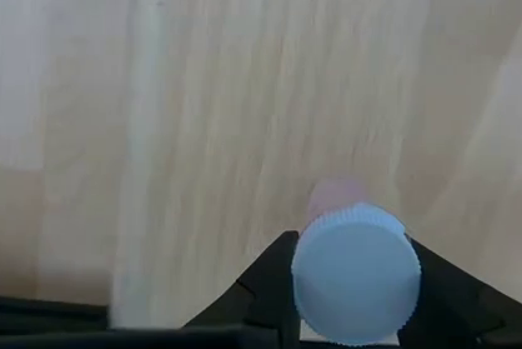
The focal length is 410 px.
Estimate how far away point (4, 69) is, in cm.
16.1
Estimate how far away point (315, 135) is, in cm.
13.9
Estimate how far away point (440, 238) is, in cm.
15.5
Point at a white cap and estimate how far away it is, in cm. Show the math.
Pixel: (354, 262)
Edges: (333, 211), (376, 341)
Size in pixels = √((376 − 333)² + (341 − 211)²) = 137 px
Actual size ≈ 2.8 cm
Depth = focal length × actual size ÷ size in pixels = 410 × 2.8 ÷ 137 = 8.4 cm
